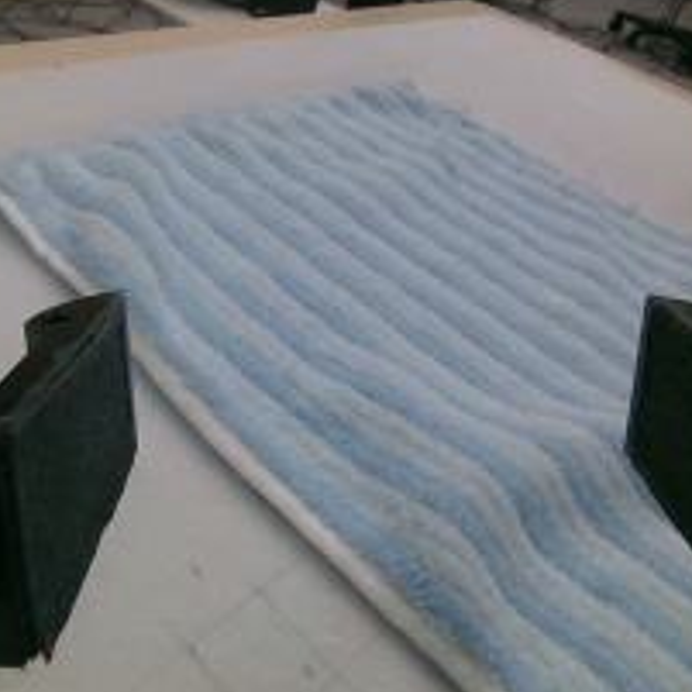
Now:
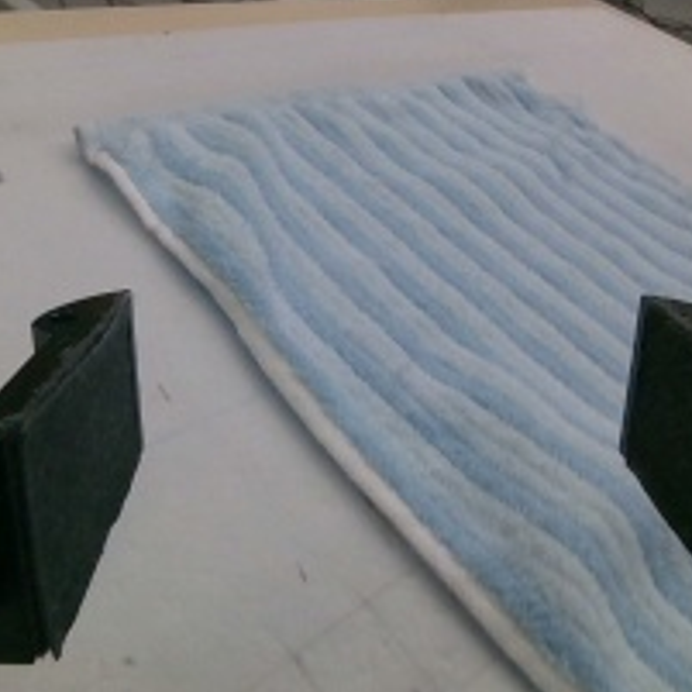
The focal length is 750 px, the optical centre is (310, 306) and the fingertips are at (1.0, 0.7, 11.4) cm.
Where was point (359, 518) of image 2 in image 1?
[250, 512]
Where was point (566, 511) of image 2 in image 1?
[445, 485]
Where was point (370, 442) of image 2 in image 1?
[259, 440]
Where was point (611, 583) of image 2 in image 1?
[488, 547]
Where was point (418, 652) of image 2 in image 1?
[309, 631]
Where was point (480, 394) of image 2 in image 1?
[365, 385]
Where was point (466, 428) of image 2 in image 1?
[352, 418]
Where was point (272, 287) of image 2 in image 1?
[162, 302]
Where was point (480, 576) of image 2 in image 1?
[366, 554]
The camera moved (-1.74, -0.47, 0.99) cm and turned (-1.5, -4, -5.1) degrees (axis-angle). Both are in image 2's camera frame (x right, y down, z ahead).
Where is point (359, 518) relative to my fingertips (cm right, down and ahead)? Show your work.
Same point in image 1: (250, 512)
Lens distortion: small
Corrected for the turn = (250, 512) rotated by (1.5, 4, 5.1) degrees = (286, 487)
Shift in x = 286 - 359 = -73 px
Pixels from centre = 286 - 310 = -24 px
Depth = (focal length * move right - pixels from centre * move ahead) / shift = (750 * (-1.74) - (-24) * 0.99) / (-73) = (-1305 - (-23.76)) / (-73) = -1281.24 / (-73) = 17.6 cm
Right of the camera = (x - centre x) * depth / focal length = (359 - 310) * 17.6 / 750 = 1.1 cm
Down from the camera = (y - centre y) * depth / focal length = (518 - 306) * 17.6 / 750 = 5.0 cm
Offset = (right, down, depth) - fingertips = (1.1, 5.0, 17.6) - (1.0, 0.7, 11.4) = (0.1, 4.3, 6.2) cm
Between the fingers? no
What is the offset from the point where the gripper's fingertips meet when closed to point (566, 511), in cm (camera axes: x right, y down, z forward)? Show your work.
Same point in image 1: (445, 485)
Lens distortion: small
Corrected for the turn = (445, 485) rotated by (1.5, 4, 5.1) degrees = (483, 480)
Shift in x = 483 - 566 = -83 px
Pixels from centre = 483 - 310 = 173 px
Depth = (focal length * move right - pixels from centre * move ahead) / shift = (750 * (-1.74) - 173 * 0.99) / (-83) = (-1305 - 171.27) / (-83) = -1476.27 / (-83) = 17.8 cm
Right of the camera = (x - centre x) * depth / focal length = (566 - 310) * 17.8 / 750 = 6.1 cm
Down from the camera = (y - centre y) * depth / focal length = (511 - 306) * 17.8 / 750 = 4.9 cm
Offset = (right, down, depth) - fingertips = (6.1, 4.9, 17.8) - (1.0, 0.7, 11.4) = (5.1, 4.2, 6.4) cm
Between the fingers? no
